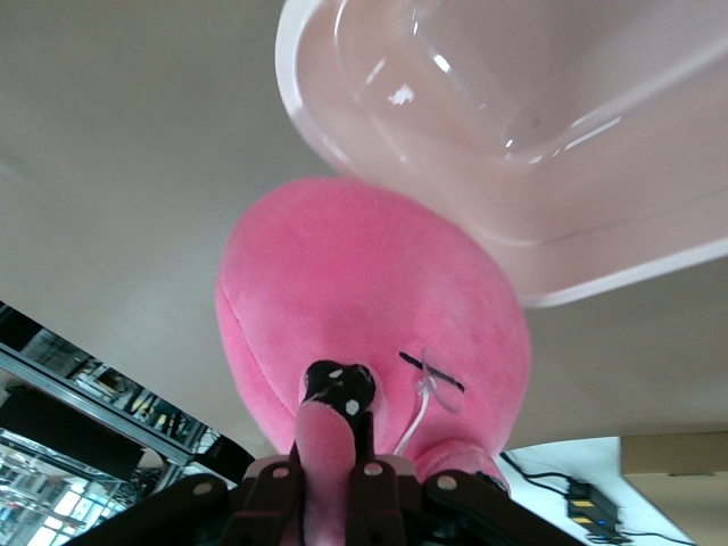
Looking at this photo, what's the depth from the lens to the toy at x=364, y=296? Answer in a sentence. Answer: From where the picture was taken, the toy at x=364, y=296 is about 191 millimetres away.
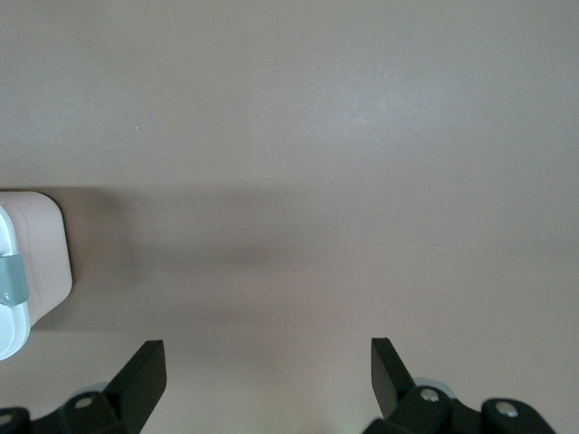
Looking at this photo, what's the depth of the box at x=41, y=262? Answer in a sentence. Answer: From where the picture was taken, the box at x=41, y=262 is about 502 millimetres away.
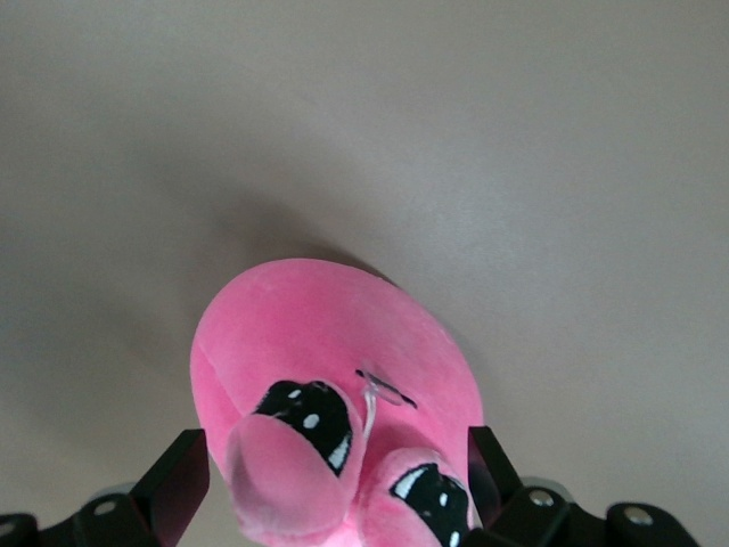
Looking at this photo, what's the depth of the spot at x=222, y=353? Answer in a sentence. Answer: From where the picture was taken, the spot at x=222, y=353 is about 214 millimetres away.
